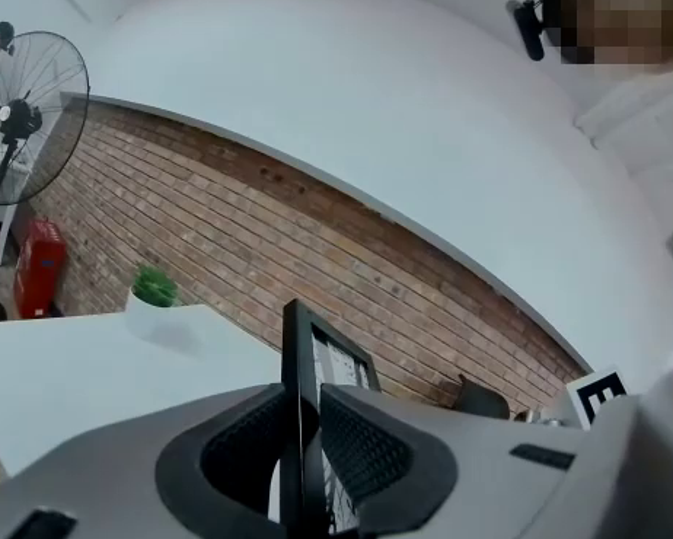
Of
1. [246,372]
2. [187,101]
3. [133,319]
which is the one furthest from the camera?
[187,101]

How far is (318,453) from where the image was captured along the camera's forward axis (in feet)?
0.322

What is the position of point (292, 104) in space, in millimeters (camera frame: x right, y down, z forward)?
(-158, -671, 757)

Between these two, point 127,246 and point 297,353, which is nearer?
point 297,353

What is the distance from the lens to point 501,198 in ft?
2.581

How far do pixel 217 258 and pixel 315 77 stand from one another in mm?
887

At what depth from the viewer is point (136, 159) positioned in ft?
2.698

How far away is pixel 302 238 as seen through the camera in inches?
33.84

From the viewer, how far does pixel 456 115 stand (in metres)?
0.799

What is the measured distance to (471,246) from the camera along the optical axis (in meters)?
0.766

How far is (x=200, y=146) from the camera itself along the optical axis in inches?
33.61

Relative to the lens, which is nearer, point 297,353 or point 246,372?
point 297,353

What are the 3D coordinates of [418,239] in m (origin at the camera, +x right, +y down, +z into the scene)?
(0.338, -0.122, 0.891)

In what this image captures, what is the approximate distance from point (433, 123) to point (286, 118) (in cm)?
58.9

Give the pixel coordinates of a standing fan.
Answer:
(13, 131)

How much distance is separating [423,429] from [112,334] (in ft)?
1.867

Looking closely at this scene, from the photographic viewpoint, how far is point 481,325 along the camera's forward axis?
892 millimetres

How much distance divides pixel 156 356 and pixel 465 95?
58.16 inches
